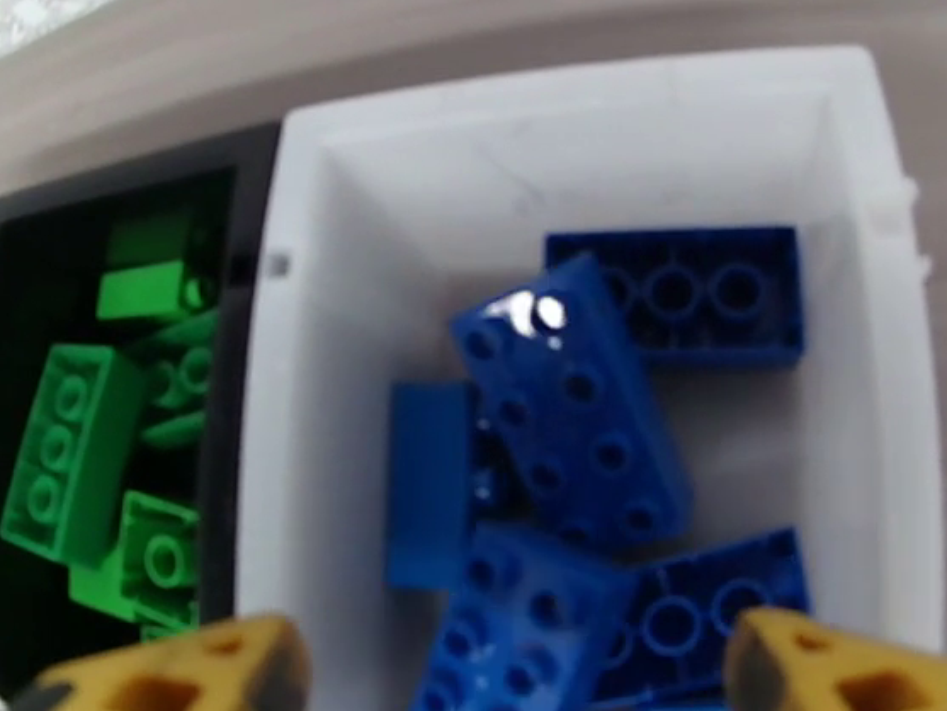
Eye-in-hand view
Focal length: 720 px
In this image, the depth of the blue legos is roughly 15 centimetres.
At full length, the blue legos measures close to 6 centimetres.
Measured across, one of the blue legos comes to 3 centimetres.
